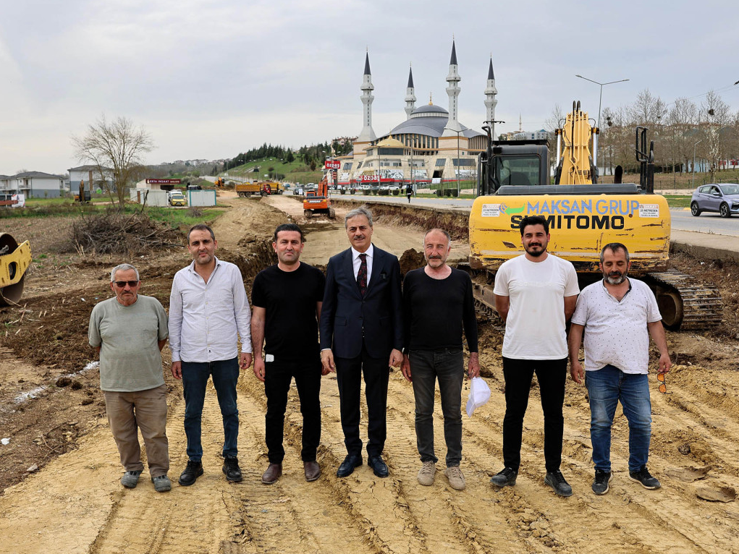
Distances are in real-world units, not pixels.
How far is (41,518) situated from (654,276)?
895 centimetres

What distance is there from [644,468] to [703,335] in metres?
5.82

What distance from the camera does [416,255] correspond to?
1769 centimetres

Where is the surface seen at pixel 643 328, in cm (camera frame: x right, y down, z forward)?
(193, 36, 453)

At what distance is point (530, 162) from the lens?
12.1m

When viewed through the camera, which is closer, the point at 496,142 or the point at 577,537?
the point at 577,537

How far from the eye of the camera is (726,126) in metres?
60.3

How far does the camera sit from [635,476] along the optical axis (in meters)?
4.74

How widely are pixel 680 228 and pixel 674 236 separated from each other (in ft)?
11.9

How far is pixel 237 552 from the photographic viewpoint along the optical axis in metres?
3.86

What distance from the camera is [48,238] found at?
972 inches

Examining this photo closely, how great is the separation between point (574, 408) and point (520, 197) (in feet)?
10.7

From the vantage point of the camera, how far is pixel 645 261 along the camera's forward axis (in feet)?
28.6

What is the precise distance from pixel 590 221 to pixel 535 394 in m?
2.68

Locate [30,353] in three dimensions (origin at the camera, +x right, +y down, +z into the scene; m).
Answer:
(-4.76, 1.07, 8.92)

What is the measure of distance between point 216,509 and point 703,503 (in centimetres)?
334

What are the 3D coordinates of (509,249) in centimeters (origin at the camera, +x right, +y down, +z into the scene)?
(197, -38, 901)

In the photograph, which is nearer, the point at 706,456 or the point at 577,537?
the point at 577,537

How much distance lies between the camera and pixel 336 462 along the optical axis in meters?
5.18

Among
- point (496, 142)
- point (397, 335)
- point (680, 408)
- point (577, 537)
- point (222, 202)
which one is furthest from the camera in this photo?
point (222, 202)

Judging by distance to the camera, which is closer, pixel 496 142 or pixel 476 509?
pixel 476 509

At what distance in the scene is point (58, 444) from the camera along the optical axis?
19.5 ft

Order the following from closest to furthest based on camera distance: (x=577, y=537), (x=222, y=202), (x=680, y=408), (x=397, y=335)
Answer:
(x=577, y=537) → (x=397, y=335) → (x=680, y=408) → (x=222, y=202)
